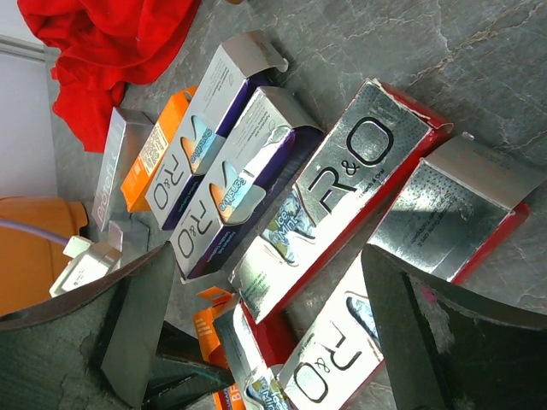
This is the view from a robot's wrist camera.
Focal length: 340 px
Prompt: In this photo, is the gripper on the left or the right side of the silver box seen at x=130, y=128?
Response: Right

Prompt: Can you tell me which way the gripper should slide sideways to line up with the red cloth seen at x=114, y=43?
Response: Left

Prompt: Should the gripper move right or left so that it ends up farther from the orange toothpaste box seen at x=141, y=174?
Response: Right

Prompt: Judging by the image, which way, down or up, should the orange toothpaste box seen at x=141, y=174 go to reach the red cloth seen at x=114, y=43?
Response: Up

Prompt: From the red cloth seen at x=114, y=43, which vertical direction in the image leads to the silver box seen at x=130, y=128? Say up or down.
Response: Down

